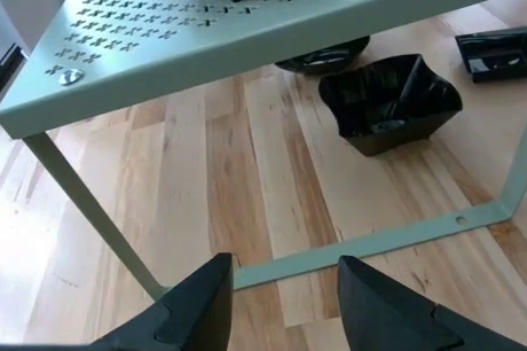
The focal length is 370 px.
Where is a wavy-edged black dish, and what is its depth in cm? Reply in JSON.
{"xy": [391, 101], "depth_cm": 31.4}
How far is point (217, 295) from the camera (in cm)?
7.8
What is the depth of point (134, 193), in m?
0.331
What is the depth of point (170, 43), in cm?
13.9
